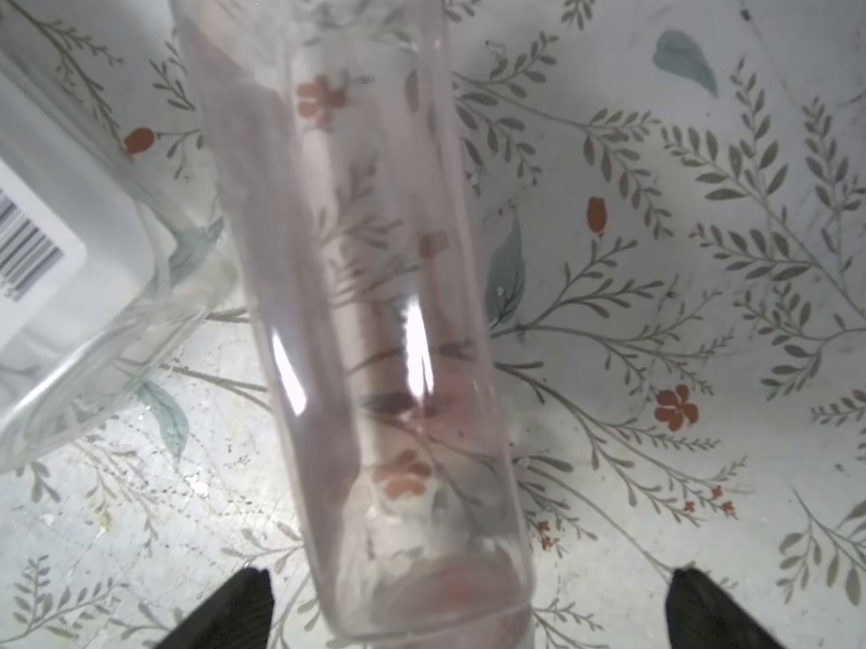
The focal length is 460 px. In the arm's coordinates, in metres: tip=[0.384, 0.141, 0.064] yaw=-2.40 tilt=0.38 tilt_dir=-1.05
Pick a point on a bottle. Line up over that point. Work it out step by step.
Bottle: pixel (310, 20)
Spot straight below the gripper: (463, 484)
Gap right in the picture ≈ -0.043 m
Gap up in the picture ≈ 0.126 m
Picture right, in the arm's axes = (cos(yaw), sin(yaw)) = (cos(-2.40), sin(-2.40)) = (-0.737, -0.675)
Picture up, in the arm's axes = (-sin(yaw), cos(yaw)) = (0.675, -0.737)
Move = gap right × picture right + gap up × picture up = -0.043 × (-0.737, -0.675) + 0.126 × (0.675, -0.737) = (0.117, -0.064) m
Goal = tip + move = (0.384, 0.141) + (0.117, -0.064) = (0.501, 0.077) m
Distance to move = √(0.117² + (-0.064)²) = 0.133 m
Already lined up (within 0.02 m)? 0.133 ≥ 0.02, so no
